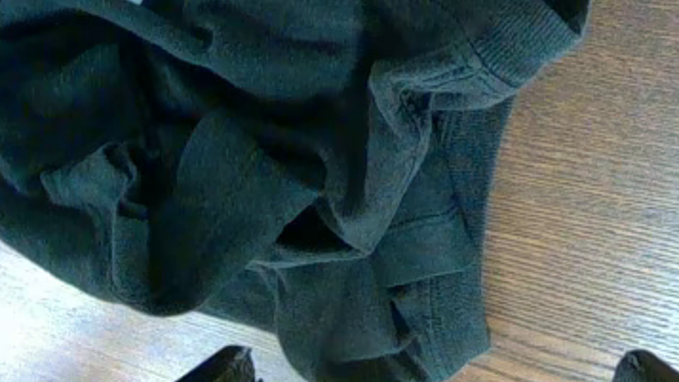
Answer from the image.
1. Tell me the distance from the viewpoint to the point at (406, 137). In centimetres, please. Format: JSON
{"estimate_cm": 17.4}
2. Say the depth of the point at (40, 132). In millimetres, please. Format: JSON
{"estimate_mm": 221}
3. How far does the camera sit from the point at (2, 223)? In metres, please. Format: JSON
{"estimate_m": 0.225}
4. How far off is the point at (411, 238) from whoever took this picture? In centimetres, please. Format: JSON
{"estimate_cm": 22.0}
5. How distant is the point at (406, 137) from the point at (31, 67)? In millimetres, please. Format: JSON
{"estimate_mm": 139}
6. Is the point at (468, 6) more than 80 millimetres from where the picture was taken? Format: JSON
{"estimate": true}
